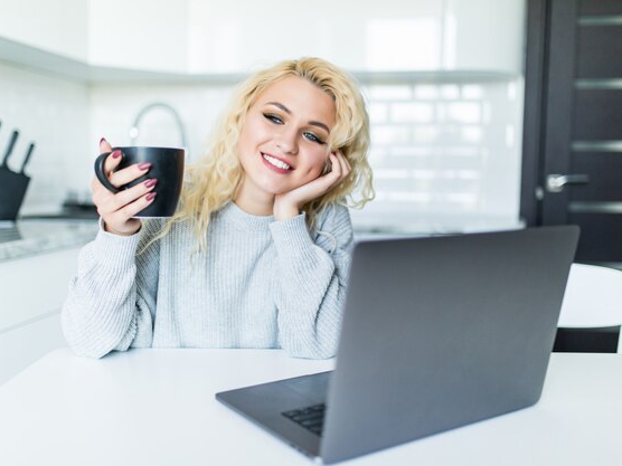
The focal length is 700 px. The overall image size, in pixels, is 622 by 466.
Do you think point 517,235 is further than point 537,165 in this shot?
No

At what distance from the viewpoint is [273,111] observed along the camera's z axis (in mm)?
1300

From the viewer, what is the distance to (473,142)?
9.64 feet

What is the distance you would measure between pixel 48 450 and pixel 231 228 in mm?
701

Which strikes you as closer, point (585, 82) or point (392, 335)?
point (392, 335)

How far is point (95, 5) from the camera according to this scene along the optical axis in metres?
2.58

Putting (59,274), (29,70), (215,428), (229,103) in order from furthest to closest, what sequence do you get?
(29,70)
(59,274)
(229,103)
(215,428)

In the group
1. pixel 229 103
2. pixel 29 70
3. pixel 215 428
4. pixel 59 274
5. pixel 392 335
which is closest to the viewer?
pixel 392 335

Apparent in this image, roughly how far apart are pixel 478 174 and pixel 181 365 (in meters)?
2.19

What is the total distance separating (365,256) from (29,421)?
439 mm

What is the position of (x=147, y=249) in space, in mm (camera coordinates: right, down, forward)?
(-299, 31, 1281)

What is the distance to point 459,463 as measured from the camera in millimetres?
692

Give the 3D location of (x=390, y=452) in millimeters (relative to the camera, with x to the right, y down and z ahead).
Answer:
(80, 220, 706)

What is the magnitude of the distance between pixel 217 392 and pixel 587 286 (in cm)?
95

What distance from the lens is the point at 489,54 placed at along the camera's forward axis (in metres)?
2.65

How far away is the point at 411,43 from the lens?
2.65 m

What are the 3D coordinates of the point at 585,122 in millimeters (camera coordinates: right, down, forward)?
(1122, -452, 2875)

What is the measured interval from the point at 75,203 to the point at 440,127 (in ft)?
5.00

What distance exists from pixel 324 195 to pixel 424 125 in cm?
161

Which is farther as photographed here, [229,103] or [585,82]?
[585,82]

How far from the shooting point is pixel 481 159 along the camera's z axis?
294cm

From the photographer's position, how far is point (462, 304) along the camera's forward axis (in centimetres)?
69

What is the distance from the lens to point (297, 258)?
1.22m
